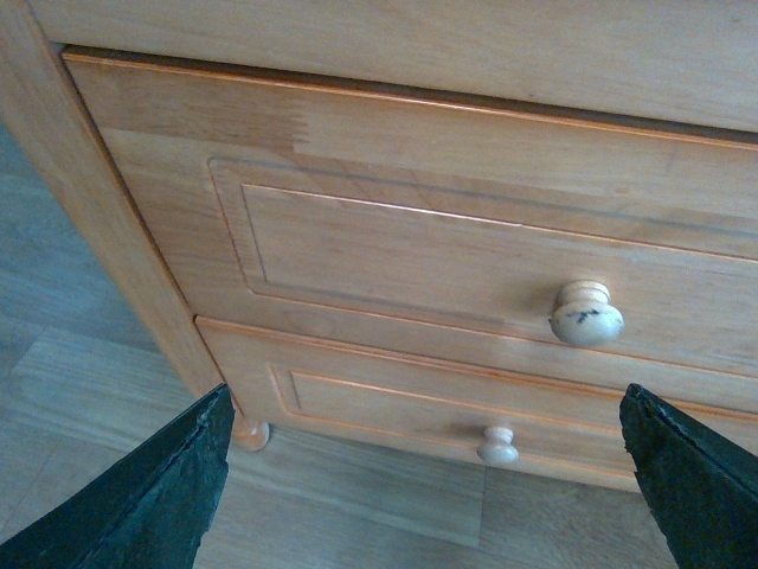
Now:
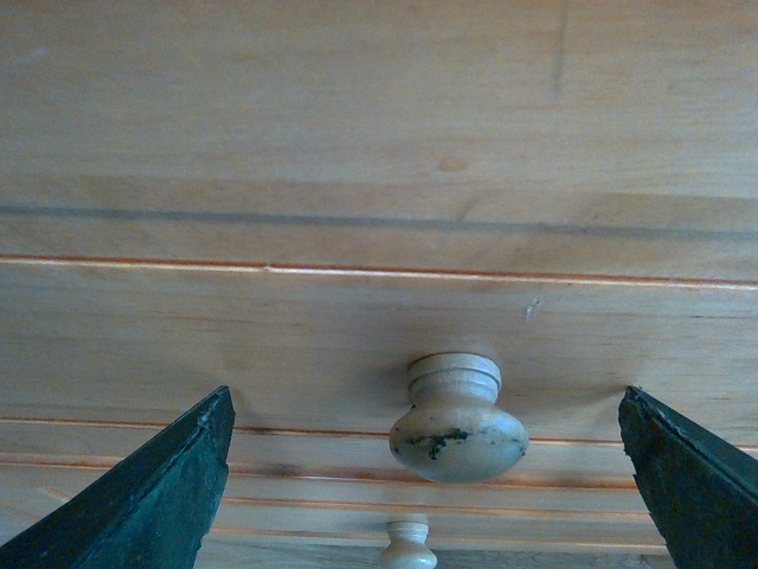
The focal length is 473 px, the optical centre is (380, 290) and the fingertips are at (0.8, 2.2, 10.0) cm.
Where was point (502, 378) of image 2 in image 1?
[609, 300]
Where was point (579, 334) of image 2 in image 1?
[655, 276]
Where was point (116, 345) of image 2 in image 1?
[417, 257]
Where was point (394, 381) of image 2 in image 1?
[550, 295]
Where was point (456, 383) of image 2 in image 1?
[588, 294]
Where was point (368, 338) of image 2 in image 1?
[550, 267]
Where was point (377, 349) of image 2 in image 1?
[552, 274]
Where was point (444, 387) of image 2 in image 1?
[582, 295]
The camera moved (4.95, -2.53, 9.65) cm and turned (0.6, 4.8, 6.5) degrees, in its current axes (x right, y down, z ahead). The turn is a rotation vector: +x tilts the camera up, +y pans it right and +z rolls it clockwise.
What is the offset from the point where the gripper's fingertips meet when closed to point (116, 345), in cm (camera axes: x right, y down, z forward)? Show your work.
Match in image 1: (417, 257)
Lens distortion: small
Without the rotation = (417, 257) rotated by (-0.6, -4.8, -6.5) degrees = (374, 260)
Disparity in x = 374 - 116 = 258 px
Pixels from centre = 374 - 380 = -6 px
Depth = (focal length × move right - pixels from centre × move ahead) / disparity = (473 × 4.95 - (-6) × 9.65) / 258 = (2341.35 - (-57.9)) / 258 = 2399.25 / 258 = 9.3 cm
Right of the camera = (x - centre x) × depth / focal length = (116 - 380) × 9.3 / 473 = -5.2 cm
Down from the camera = (y - centre y) × depth / focal length = (345 - 290) × 9.3 / 473 = 1.1 cm
From the fingertips = (right, down, depth) - fingertips = (-5.2, 1.1, 9.3) - (0.8, 2.2, 10.0) = (-6.0, -1.1, -0.7) cm
Between the fingers? no
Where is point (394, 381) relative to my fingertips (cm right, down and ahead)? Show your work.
Match in image 1: (550, 295)
Lens distortion: small
Without the rotation = (550, 295) rotated by (-0.6, -4.8, -6.5) degrees = (506, 283)
Disparity in x = 506 - 394 = 112 px
Pixels from centre = 506 - 380 = 126 px
Depth = (focal length × move right - pixels from centre × move ahead) / disparity = (473 × 4.95 - 126 × 9.65) / 112 = (2341.35 - 1215.9) / 112 = 1125.45 / 112 = 10.0 cm
Right of the camera = (x - centre x) × depth / focal length = (394 - 380) × 10.0 / 473 = 0.3 cm
Down from the camera = (y - centre y) × depth / focal length = (381 - 290) × 10.0 / 473 = 1.9 cm
From the fingertips = (right, down, depth) - fingertips = (0.3, 1.9, 10.0) - (0.8, 2.2, 10.0) = (-0.5, -0.3, 0.0) cm
Between the fingers? yes
